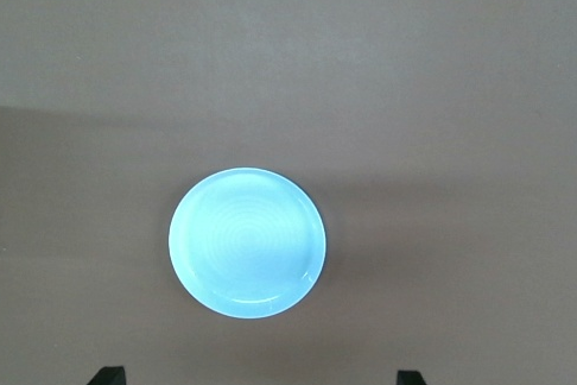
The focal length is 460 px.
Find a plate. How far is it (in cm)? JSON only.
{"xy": [247, 231], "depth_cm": 55.6}
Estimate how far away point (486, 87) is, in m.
0.516
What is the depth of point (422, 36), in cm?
50.5
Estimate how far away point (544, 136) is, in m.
0.527
